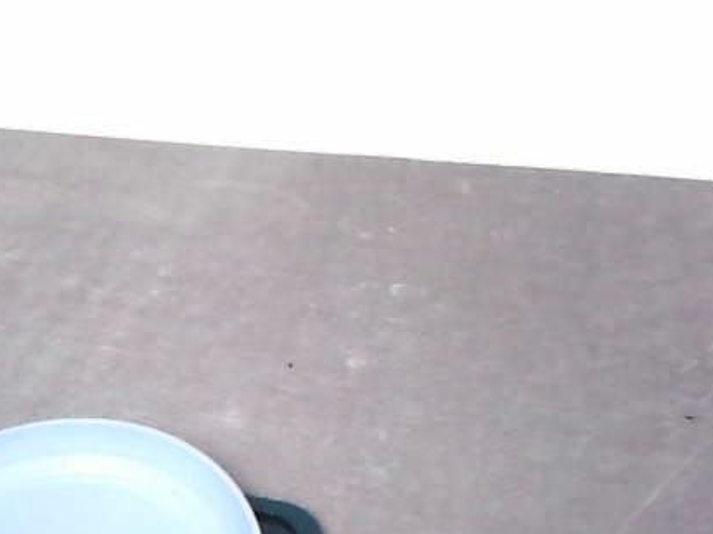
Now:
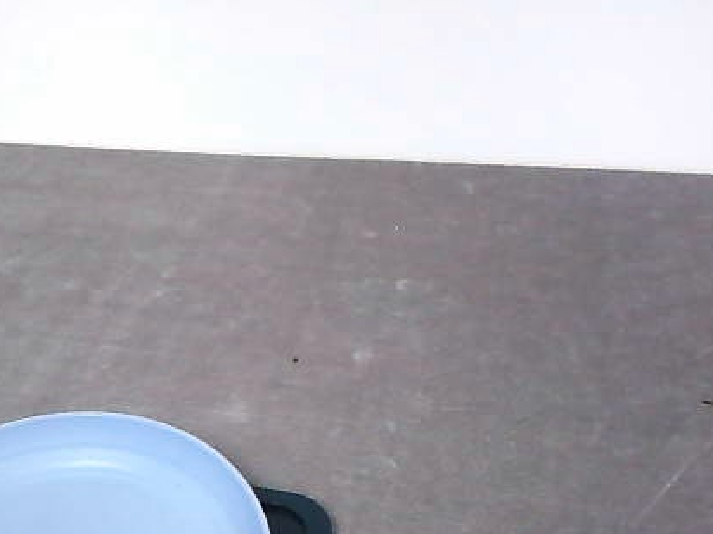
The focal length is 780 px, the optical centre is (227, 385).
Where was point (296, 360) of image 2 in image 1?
[291, 365]
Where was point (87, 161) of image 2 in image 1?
[85, 150]
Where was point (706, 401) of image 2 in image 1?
[689, 416]
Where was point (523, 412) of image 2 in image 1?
[511, 423]
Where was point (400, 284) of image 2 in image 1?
[394, 288]
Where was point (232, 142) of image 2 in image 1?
[231, 135]
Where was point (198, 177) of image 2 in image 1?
[196, 170]
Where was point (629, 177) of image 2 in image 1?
[623, 181]
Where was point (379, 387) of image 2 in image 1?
[372, 395]
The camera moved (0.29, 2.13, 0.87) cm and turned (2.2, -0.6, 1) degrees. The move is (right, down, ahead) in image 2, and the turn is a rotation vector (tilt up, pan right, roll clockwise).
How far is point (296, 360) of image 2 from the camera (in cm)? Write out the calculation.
Same point in image 1: (291, 365)
Lens distortion: small
Corrected for the turn = (291, 365) rotated by (-2.2, 0.6, -1) degrees = (299, 394)
Shift in y = 394 - 360 = 34 px
Pixels from centre = 394 - 385 = 9 px
Depth = (focal length × move down - pixels from centre × move ahead) / shift = (780 × 2.13 - 9 × 0.87) / 34 = (1661.4 - 7.83) / 34 = 1653.57 / 34 = 48.6 cm
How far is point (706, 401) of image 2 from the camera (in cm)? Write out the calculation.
Same point in image 1: (689, 416)
Lens distortion: small
Corrected for the turn = (689, 416) rotated by (-2.2, 0.6, -1) degrees = (702, 438)
Shift in y = 438 - 401 = 37 px
Pixels from centre = 438 - 385 = 53 px
Depth = (focal length × move down - pixels from centre × move ahead) / shift = (780 × 2.13 - 53 × 0.87) / 37 = (1661.4 - 46.11) / 37 = 1615.29 / 37 = 43.7 cm
